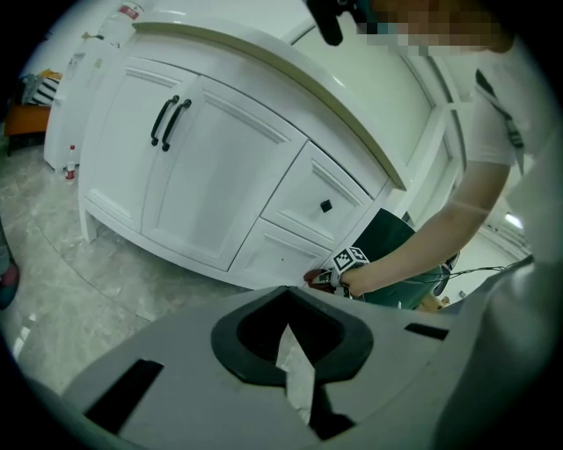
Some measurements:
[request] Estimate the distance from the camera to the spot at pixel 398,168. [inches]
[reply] 11.7
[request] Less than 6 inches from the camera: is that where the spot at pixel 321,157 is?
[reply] nope
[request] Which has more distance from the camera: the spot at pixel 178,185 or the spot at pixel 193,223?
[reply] spot at pixel 193,223
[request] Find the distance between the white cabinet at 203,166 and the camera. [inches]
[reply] 10.1
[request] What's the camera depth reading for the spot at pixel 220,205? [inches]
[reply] 11.9
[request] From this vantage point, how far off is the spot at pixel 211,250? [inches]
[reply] 13.7
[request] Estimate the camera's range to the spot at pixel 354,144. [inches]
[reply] 11.4
